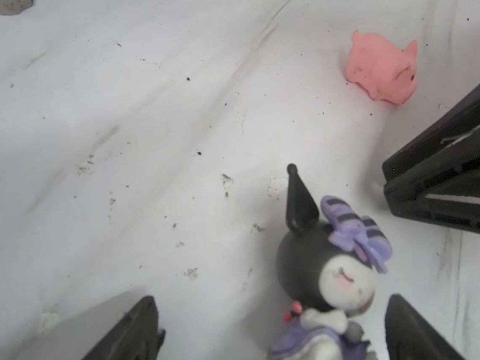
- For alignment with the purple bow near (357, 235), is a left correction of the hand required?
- nope
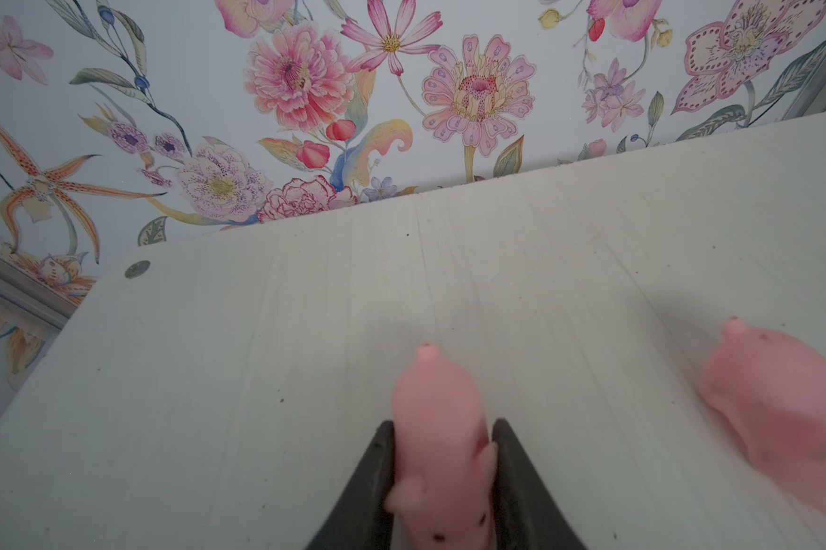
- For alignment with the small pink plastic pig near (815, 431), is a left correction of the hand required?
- nope
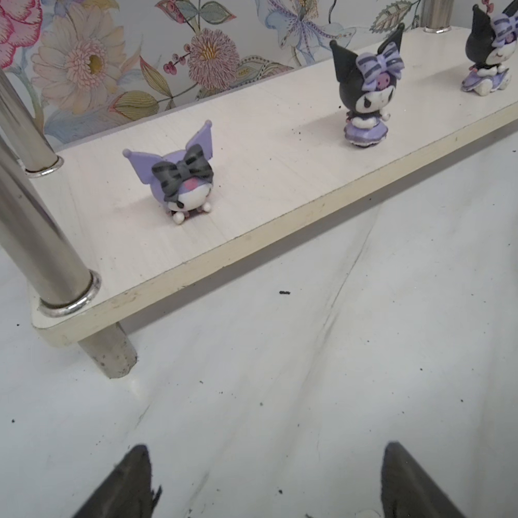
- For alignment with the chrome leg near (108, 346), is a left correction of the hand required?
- yep
